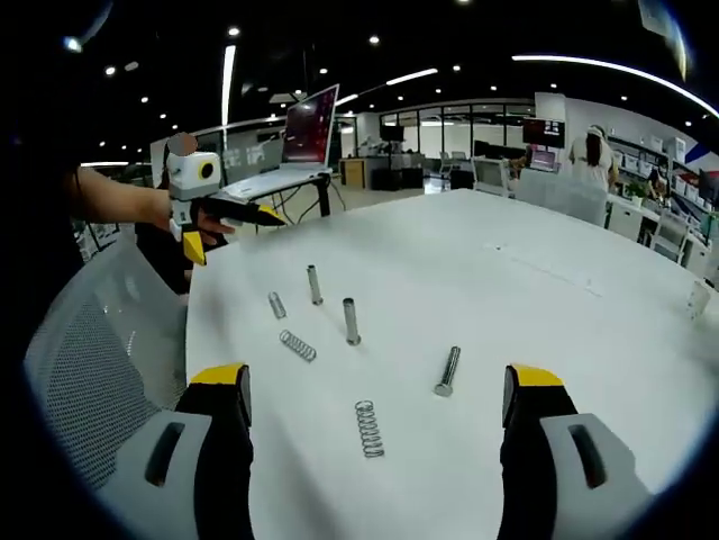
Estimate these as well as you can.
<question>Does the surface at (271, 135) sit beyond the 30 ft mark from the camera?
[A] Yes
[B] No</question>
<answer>[B] No</answer>
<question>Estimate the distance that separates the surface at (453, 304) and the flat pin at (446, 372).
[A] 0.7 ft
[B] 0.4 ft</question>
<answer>[B] 0.4 ft</answer>
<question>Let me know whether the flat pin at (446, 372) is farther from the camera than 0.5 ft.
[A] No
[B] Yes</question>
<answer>[B] Yes</answer>
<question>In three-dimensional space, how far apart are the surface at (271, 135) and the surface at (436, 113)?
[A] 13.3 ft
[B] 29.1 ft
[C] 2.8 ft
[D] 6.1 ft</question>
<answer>[A] 13.3 ft</answer>
